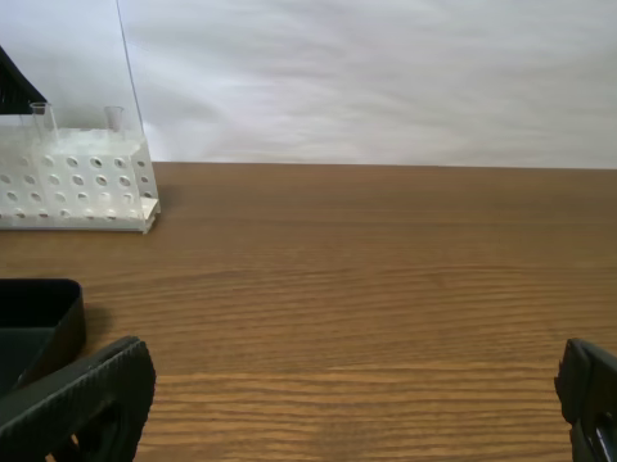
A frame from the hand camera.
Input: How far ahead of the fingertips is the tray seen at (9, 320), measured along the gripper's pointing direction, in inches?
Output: approximately 6.7 in
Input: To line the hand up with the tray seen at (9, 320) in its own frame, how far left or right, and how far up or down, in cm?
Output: left by 26.6 cm and down by 13.4 cm
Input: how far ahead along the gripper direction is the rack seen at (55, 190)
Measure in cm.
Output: approximately 31.1 cm
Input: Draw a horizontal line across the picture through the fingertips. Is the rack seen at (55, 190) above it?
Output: yes
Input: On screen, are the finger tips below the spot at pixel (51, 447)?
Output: no
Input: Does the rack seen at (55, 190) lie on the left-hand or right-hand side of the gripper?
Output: left
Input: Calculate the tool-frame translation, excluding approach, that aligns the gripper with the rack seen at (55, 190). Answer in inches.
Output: left by 12.0 in and down by 3.4 in
